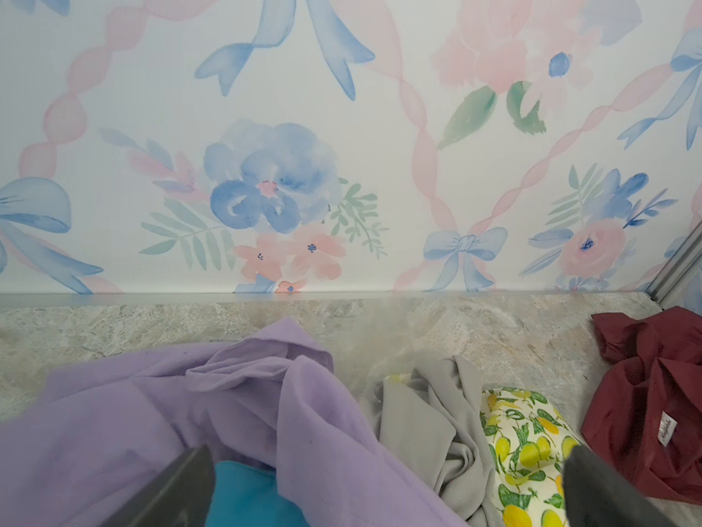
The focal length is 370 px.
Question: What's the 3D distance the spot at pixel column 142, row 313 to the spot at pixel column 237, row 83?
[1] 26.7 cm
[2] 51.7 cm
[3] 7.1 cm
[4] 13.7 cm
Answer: 1

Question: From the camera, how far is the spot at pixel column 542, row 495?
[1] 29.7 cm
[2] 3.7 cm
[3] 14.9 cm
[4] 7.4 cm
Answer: 1

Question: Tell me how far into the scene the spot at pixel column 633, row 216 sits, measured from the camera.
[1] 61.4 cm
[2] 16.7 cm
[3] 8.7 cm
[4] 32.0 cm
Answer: 1

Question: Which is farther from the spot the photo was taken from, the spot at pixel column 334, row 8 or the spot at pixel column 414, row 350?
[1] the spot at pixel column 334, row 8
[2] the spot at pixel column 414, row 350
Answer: 2

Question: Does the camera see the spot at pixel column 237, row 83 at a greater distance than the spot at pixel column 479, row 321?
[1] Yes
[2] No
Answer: 2

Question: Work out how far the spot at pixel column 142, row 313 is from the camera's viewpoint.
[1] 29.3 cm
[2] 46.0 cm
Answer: 2

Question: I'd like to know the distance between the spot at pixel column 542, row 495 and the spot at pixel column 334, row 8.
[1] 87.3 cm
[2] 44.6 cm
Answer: 2

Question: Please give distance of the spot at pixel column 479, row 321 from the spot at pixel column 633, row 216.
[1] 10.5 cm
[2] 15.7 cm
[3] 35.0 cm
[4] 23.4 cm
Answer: 3

